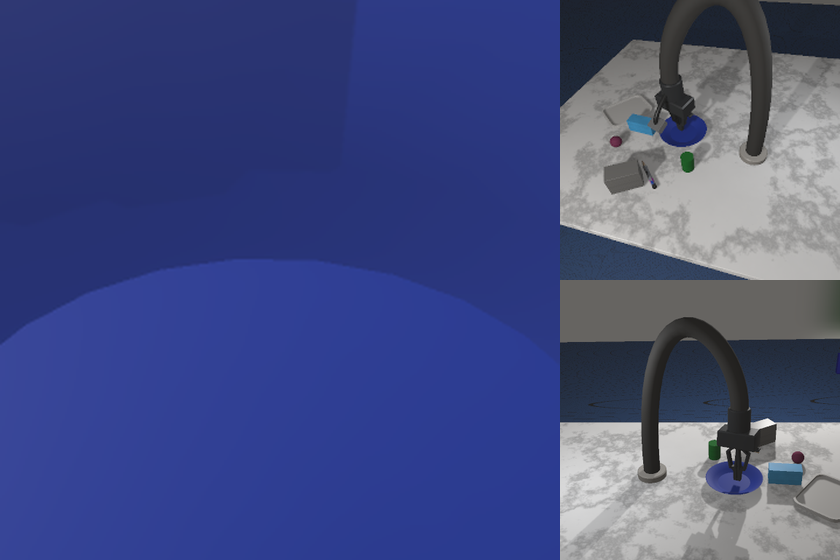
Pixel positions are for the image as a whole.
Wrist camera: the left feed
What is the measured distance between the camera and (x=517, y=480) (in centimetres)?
12.4

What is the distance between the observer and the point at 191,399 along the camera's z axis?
120 millimetres

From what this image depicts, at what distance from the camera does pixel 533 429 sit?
0.396ft

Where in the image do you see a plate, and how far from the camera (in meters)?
(264, 387), 0.119 meters

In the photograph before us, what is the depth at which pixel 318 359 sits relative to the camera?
118 mm

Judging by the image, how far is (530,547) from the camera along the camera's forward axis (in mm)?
128
